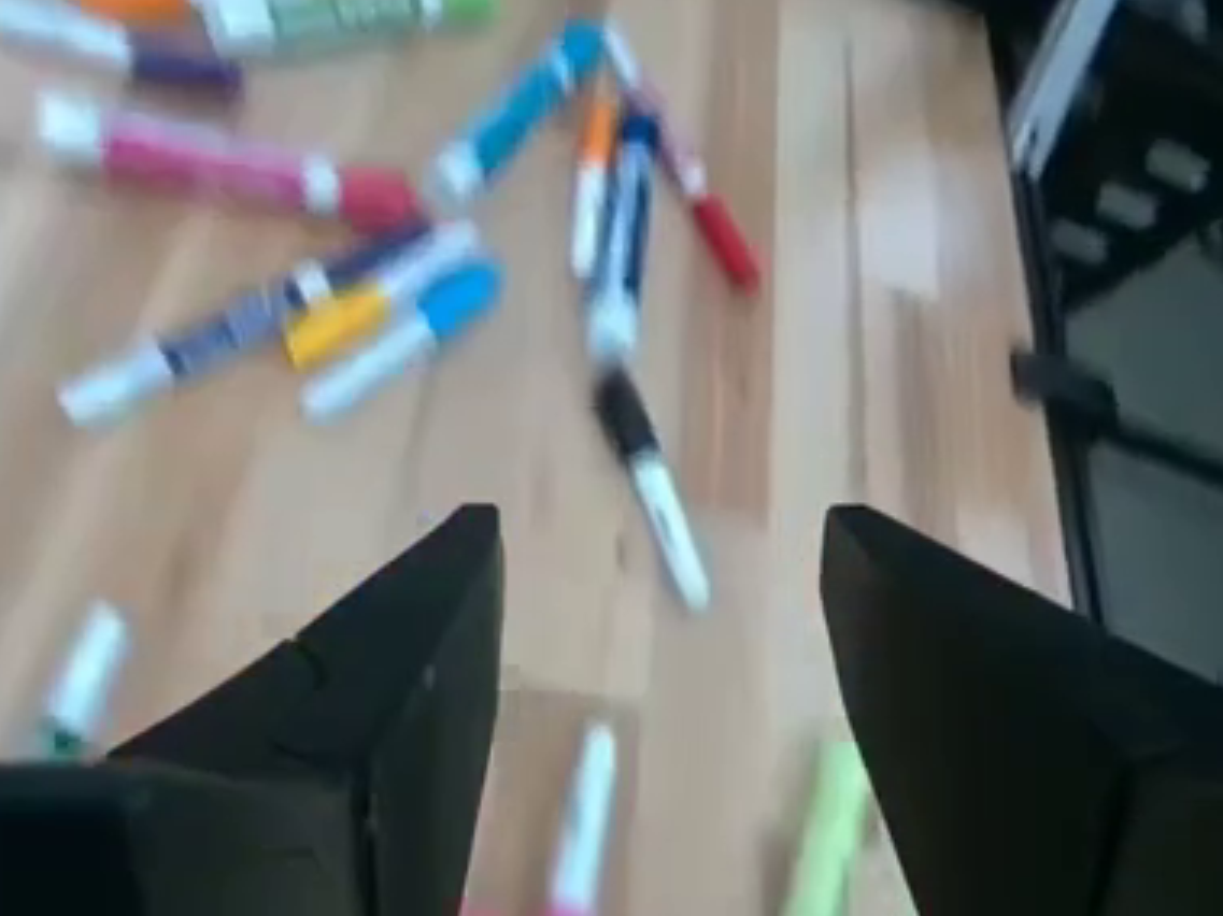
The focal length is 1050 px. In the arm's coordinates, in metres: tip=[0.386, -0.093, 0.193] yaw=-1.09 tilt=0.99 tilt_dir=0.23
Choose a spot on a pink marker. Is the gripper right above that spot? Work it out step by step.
Pink marker: at (153, 153)
Where the gripper would land: (339, 864)
Gap right in the picture ≈ -0.091 m
Gap up in the picture ≈ 0.204 m
Picture right, in the arm's axes = (cos(yaw), sin(yaw)) = (cos(-1.09), sin(-1.09)) = (0.462, -0.887)
Picture up, in the arm's axes = (-sin(yaw), cos(yaw)) = (0.887, 0.462)
Move = gap right · picture right + gap up · picture up = -0.091 · (0.462, -0.887) + 0.204 · (0.887, 0.462) = (0.139, 0.175) m
Target = tip + move = (0.386, -0.093) + (0.139, 0.175) = (0.525, 0.082) m
Length of the move = √(0.139² + 0.175²) = 0.223 m
Lined up (within 0.02 m)? 0.223 ≥ 0.02, so no
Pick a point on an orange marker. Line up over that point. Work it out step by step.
Orange marker: at (595, 146)
Where the gripper would land: (339, 864)
Gap right in the picture ≈ 0.065 m
Gap up in the picture ≈ 0.266 m
Picture right, in the arm's axes = (cos(yaw), sin(yaw)) = (cos(-1.09), sin(-1.09)) = (0.462, -0.887)
Picture up, in the arm's axes = (-sin(yaw), cos(yaw)) = (0.887, 0.462)
Move = gap right · picture right + gap up · picture up = 0.065 · (0.462, -0.887) + 0.266 · (0.887, 0.462) = (0.266, 0.065) m
Target = tip + move = (0.386, -0.093) + (0.266, 0.065) = (0.652, -0.028) m
Length of the move = √(0.266² + 0.065²) = 0.274 m
Lined up before moving (within 0.02 m)? 0.274 ≥ 0.02, so no
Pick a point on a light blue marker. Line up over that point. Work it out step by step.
Light blue marker: at (475, 156)
Where the gripper would land: (339, 864)
Gap right in the picture ≈ 0.016 m
Gap up in the picture ≈ 0.238 m
Picture right, in the arm's axes = (cos(yaw), sin(yaw)) = (cos(-1.09), sin(-1.09)) = (0.462, -0.887)
Picture up, in the arm's axes = (-sin(yaw), cos(yaw)) = (0.887, 0.462)
Move = gap right · picture right + gap up · picture up = 0.016 · (0.462, -0.887) + 0.238 · (0.887, 0.462) = (0.218, 0.096) m
Target = tip + move = (0.386, -0.093) + (0.218, 0.096) = (0.604, 0.003) m
Length of the move = √(0.218² + 0.096²) = 0.238 m
Lined up before moving (within 0.02 m)? 0.238 ≥ 0.02, so no
